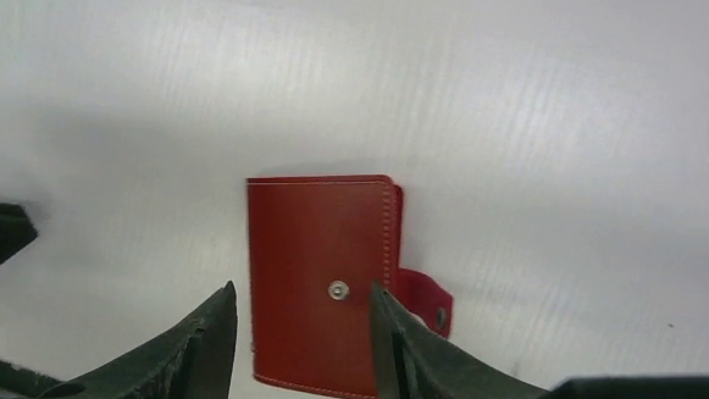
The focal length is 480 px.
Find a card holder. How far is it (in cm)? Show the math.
Position in the image: (322, 232)
Edge pixels: (252, 291), (438, 285)
Size in pixels = sqrt((438 - 252)^2 + (291 - 285)^2) = 186 px
Physical size: about 9.1 cm
Depth = focal length * physical size / size in pixels = 480 * 9.1 / 186 = 23.5 cm
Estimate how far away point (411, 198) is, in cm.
23.6
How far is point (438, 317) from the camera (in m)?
0.213
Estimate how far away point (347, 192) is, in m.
0.213
